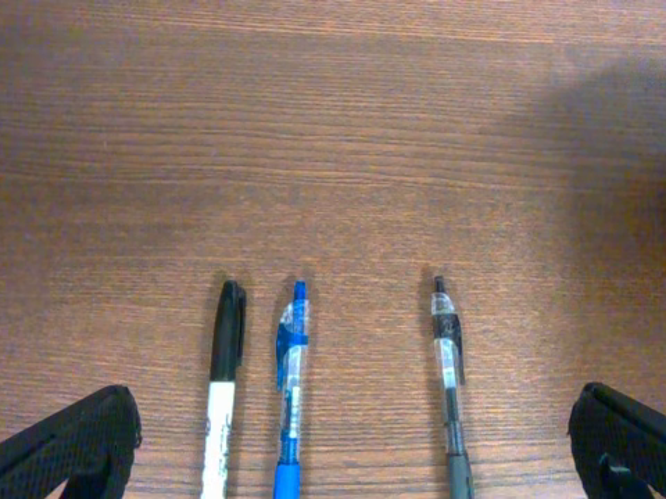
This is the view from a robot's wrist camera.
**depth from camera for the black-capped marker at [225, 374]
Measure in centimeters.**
The depth is 22.3cm.

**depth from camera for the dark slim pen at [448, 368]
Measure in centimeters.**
The depth is 22.4cm.

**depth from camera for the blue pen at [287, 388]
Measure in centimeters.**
The depth is 22.4cm.

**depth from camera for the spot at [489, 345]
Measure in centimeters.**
The depth is 23.3cm.

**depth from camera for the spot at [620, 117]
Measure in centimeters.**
The depth is 26.8cm.

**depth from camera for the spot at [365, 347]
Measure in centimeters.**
The depth is 23.5cm.

